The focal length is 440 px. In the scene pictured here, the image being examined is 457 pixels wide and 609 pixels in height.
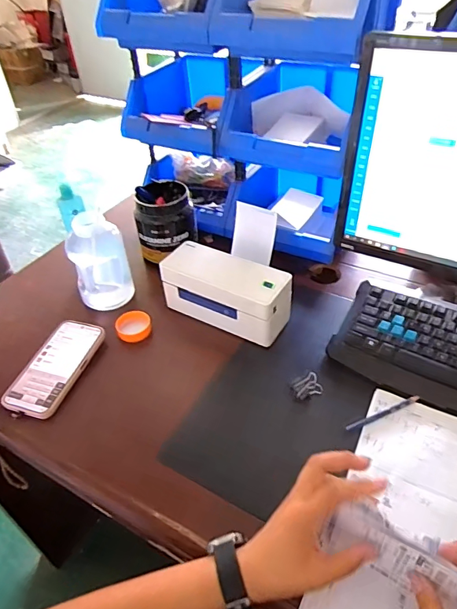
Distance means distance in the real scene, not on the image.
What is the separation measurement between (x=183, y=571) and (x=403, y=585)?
212 millimetres

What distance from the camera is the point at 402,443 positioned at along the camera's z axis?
54.6 centimetres

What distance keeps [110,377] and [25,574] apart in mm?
1039

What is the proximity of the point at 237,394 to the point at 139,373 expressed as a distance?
0.20m

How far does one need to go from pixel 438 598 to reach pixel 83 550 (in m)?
1.12

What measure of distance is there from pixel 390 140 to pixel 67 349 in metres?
0.57

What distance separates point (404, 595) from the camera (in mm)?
424

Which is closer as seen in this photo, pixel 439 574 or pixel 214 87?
pixel 439 574

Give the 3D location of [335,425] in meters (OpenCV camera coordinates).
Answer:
(0.144, 0.163, 0.593)

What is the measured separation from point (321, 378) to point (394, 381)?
0.10 m

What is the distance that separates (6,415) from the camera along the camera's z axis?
2.038ft

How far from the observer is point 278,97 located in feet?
2.73

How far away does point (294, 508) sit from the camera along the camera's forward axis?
40.3 cm

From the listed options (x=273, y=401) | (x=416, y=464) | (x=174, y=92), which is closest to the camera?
(x=416, y=464)

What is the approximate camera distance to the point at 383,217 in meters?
0.66

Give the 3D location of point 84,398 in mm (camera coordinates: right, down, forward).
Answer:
(-222, 145, 678)

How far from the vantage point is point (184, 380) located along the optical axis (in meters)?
0.73

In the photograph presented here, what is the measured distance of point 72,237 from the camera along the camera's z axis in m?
0.70

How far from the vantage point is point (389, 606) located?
42.1cm

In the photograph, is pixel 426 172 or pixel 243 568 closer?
pixel 243 568

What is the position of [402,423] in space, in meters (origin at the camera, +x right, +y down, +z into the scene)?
(0.224, 0.153, 0.565)

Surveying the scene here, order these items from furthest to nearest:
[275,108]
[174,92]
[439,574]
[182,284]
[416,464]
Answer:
[174,92] → [275,108] → [182,284] → [416,464] → [439,574]

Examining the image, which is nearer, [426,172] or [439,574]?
[439,574]
